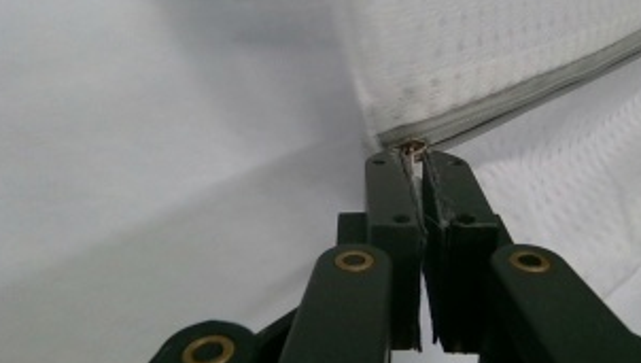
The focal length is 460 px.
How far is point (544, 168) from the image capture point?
0.180 metres

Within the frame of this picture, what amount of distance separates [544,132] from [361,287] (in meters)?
0.152

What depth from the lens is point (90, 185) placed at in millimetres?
120

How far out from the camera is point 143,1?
148mm

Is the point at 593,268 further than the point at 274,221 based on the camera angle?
Yes

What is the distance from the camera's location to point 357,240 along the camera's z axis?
3.42 inches

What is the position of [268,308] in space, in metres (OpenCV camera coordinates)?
(-0.013, 0.033, 0.122)

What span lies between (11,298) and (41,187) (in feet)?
0.085

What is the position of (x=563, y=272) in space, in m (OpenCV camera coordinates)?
(0.036, 0.014, 0.065)

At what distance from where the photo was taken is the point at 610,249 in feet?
0.577

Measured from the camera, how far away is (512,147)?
0.177 metres

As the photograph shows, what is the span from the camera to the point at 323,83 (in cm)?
16.1

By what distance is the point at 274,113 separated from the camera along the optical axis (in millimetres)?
149

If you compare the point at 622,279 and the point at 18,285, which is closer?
the point at 18,285

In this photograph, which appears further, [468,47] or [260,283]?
[468,47]

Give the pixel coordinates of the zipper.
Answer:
(576, 73)

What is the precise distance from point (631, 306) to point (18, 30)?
226 millimetres

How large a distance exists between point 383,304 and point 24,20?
0.417 feet
